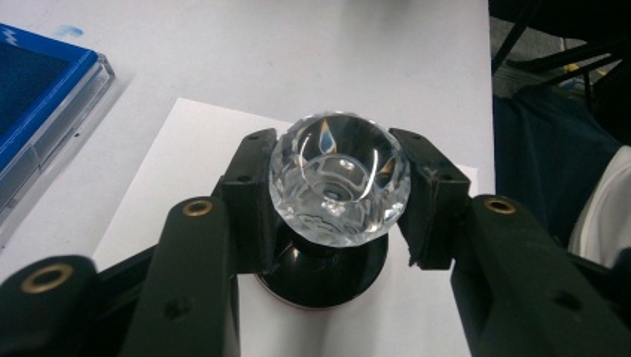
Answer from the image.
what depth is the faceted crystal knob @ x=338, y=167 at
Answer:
Roughly 0.086 m.
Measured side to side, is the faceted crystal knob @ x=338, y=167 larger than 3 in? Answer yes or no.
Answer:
No.
